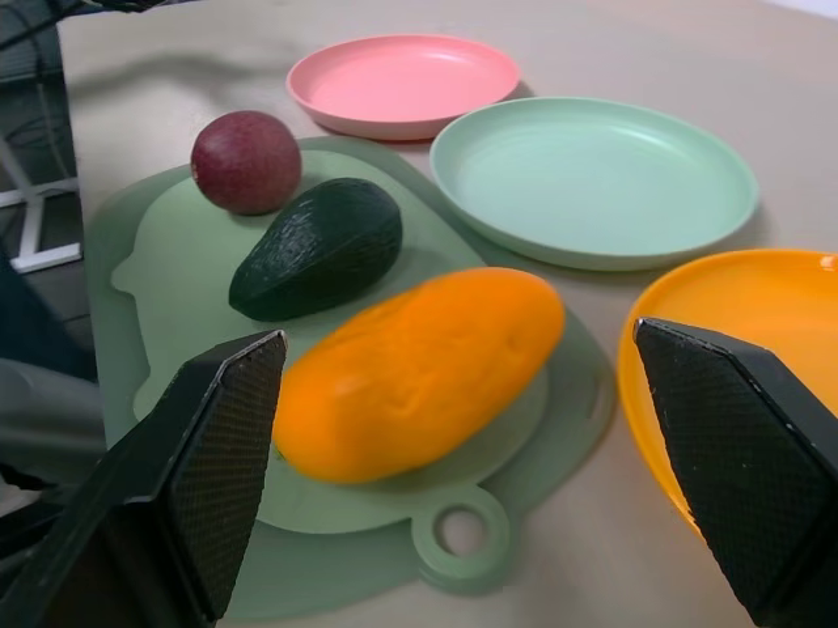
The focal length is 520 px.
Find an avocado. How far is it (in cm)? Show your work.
Pixel: (333, 242)
Endpoints: (239, 312), (392, 198)
Apparent size = √((392 - 239)² + (312 - 198)²) = 191 px
Actual size ≈ 8.8 cm
Depth = focal length · actual size / apparent size = 520 · 8.8 / 191 = 24.0 cm
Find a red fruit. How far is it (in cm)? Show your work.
Pixel: (245, 156)
Endpoints: (191, 162), (300, 162)
Apparent size = 300 - 191 = 109 px
Actual size ≈ 5.9 cm
Depth = focal length · actual size / apparent size = 520 · 5.9 / 109 = 28.1 cm
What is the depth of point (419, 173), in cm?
34.2
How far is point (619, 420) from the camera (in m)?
0.203
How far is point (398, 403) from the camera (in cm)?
15.6
